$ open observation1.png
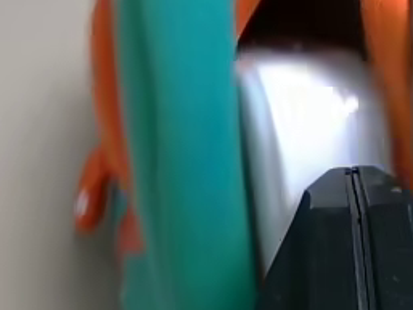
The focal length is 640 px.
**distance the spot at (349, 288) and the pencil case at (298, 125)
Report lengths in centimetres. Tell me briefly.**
Just about 4 cm.

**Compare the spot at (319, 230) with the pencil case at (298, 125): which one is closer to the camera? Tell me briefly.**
The spot at (319, 230).

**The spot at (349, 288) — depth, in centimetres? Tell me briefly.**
The depth is 8 cm.

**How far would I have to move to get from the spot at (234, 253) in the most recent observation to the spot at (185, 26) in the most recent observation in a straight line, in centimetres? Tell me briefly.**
Roughly 4 cm in a straight line.

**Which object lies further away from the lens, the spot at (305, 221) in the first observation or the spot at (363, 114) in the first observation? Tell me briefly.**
The spot at (363, 114) in the first observation is further.

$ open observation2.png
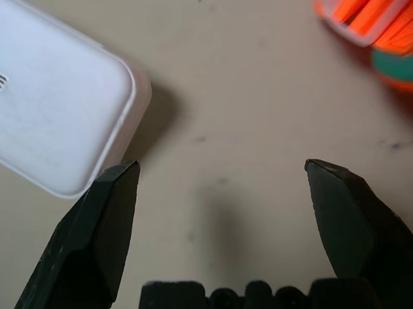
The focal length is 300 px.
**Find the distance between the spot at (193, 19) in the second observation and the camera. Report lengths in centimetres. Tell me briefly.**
Around 20 cm.

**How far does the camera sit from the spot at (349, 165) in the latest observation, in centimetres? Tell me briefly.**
Around 16 cm.

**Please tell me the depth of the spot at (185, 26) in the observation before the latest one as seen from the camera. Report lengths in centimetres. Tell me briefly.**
Close to 12 cm.

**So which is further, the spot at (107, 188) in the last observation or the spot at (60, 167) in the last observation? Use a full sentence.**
The spot at (60, 167) in the last observation sits farther back.

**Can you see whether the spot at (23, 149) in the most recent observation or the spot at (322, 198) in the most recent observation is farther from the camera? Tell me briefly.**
The spot at (23, 149) in the most recent observation.

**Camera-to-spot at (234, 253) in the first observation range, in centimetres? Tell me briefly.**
About 12 cm.

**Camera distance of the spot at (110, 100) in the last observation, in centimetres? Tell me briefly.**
Looks like 17 cm.

